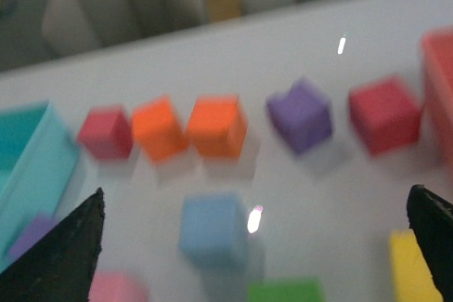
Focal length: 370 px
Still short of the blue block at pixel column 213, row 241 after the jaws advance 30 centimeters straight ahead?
no
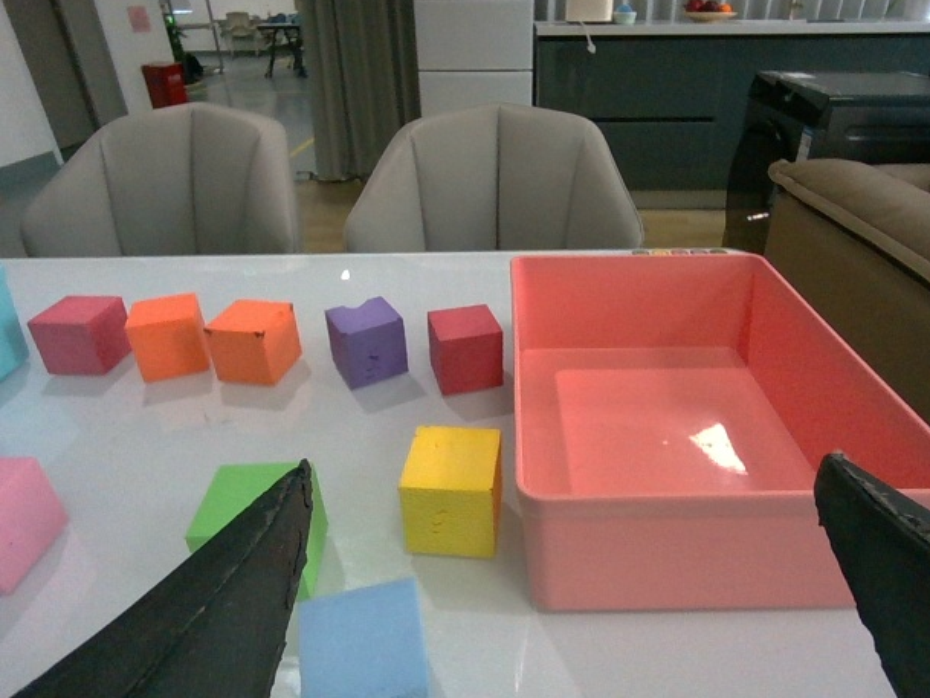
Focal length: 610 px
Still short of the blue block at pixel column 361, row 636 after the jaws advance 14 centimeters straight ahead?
no
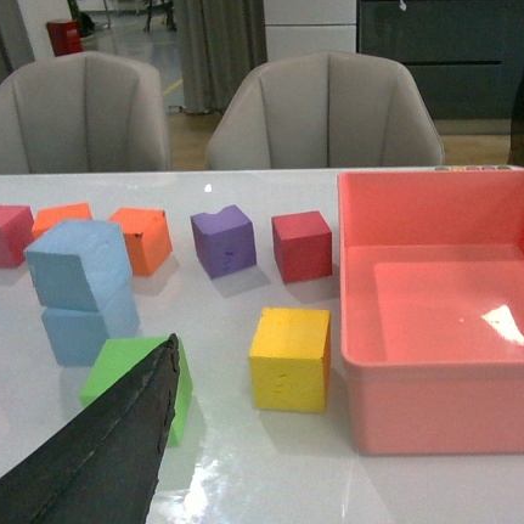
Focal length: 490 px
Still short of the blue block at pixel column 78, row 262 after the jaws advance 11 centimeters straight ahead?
yes
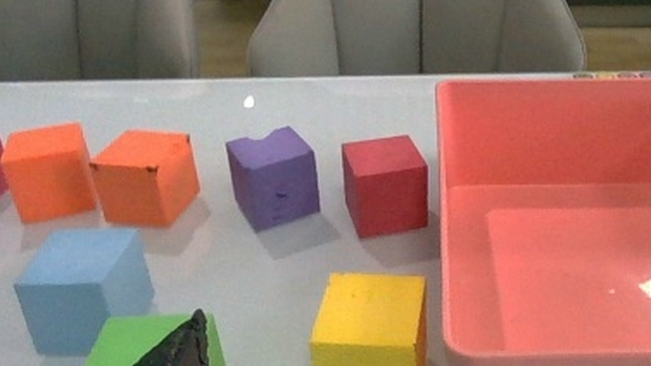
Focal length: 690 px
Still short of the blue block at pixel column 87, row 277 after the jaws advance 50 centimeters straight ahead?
no
